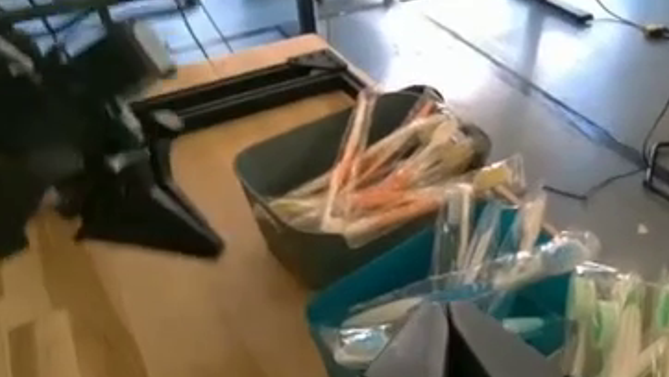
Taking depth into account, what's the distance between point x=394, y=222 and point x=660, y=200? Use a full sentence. The Euclidean distance from point x=394, y=222 to point x=660, y=200 measures 169.7 cm.
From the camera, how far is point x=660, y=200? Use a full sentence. Relative to the camera, point x=660, y=200 sits at a depth of 183.5 cm.
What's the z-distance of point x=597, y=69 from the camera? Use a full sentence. From where the picture was taken, point x=597, y=69 is about 258.4 cm away.
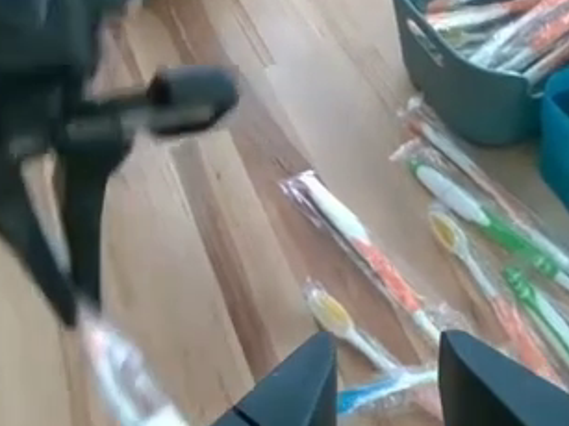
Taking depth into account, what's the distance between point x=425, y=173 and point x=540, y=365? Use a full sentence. The Euclidean distance from point x=425, y=173 to point x=540, y=365 measures 14.1 cm.
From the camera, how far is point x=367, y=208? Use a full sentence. Relative to the camera, point x=367, y=208 sits at a depth of 38.0 cm.
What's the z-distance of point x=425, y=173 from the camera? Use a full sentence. From where the picture was taken, point x=425, y=173 is about 38.1 cm away.
